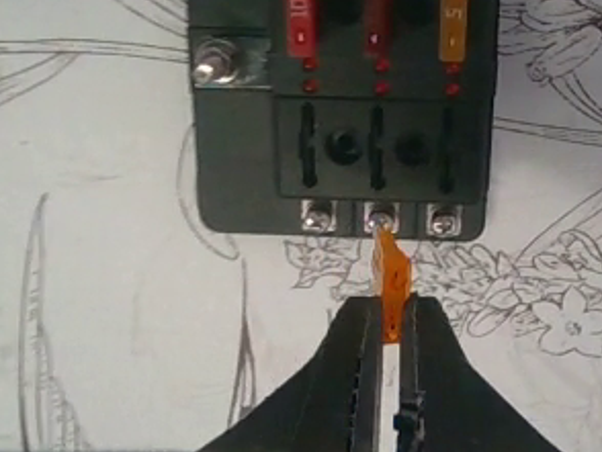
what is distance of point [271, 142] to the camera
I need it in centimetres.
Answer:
19.2 cm.
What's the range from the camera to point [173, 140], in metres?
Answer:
0.202 m.
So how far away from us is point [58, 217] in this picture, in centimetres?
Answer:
21.5 cm.
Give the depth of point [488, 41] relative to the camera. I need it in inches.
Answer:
6.3 in.
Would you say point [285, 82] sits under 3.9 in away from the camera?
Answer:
No.
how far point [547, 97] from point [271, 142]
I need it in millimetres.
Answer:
66 mm.
